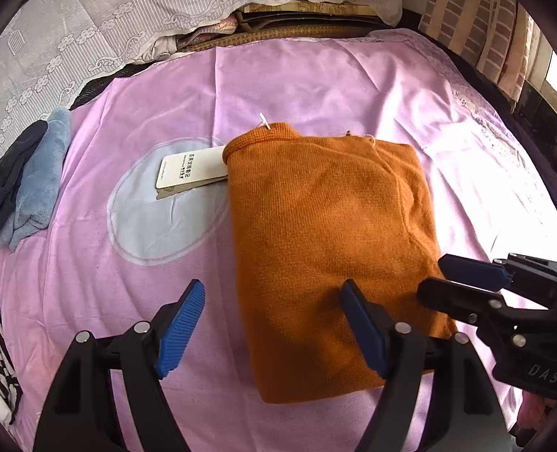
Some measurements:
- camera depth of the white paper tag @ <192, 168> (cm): 21.4
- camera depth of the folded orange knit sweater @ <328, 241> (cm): 12.7
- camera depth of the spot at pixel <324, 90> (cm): 27.8
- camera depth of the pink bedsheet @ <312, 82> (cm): 28.6
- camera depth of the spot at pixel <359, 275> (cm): 12.2
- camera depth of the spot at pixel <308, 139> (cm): 17.1
